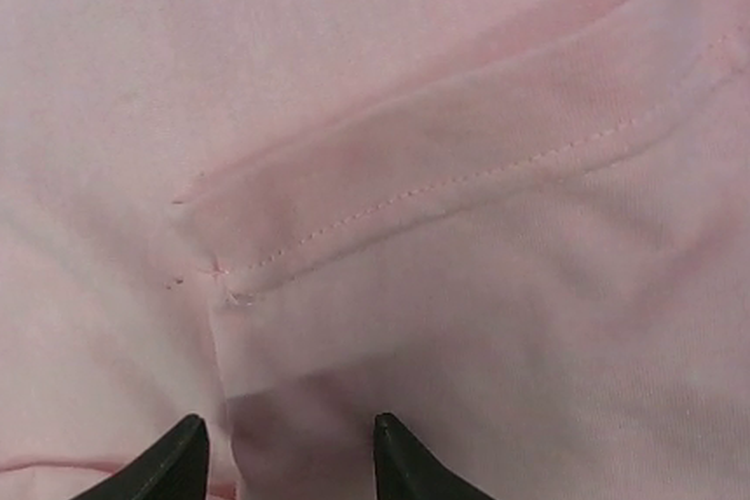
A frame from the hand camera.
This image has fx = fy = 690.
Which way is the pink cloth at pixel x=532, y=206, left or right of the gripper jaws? right
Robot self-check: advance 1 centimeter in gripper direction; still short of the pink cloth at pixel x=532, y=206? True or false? True
